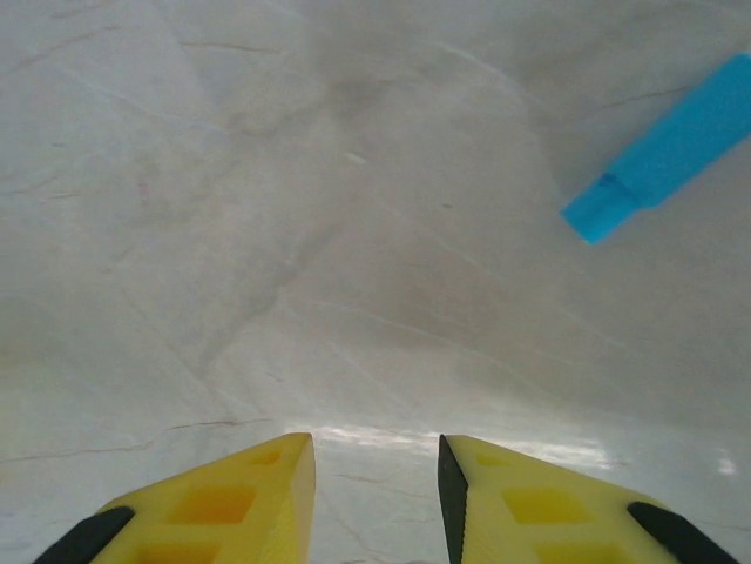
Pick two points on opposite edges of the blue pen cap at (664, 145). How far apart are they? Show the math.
True size ≈ 1.1 cm
Edge pixels: (650, 127), (692, 178)
Size in pixels = √((692 - 650)² + (178 - 127)²) = 66 px
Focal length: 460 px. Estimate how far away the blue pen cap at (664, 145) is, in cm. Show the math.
Distance from the camera = focal length × true size / size in pixels = 460 × 1.1 / 66 = 7.7 cm
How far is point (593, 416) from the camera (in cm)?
10.2
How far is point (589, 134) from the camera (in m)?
0.09
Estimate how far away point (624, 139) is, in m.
0.09
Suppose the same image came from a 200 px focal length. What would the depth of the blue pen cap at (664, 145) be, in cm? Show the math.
Distance from the camera = focal length × true size / size in pixels = 200 × 1.1 / 66 = 3.3 cm
